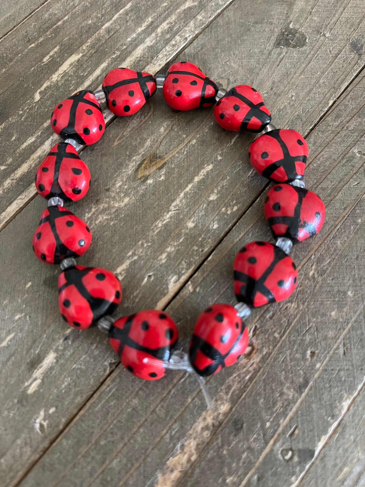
est. distance the beaded bracelet at [249, 264] to the ladybug bead at [217, 339] ... 0.7 inches
distance from camera to the ladybug bead at [217, 339] ... 4.1 inches
camera depth of the beaded bracelet ... 4.4 inches
the spot at [98, 385] z distance from camera ... 4.4 inches
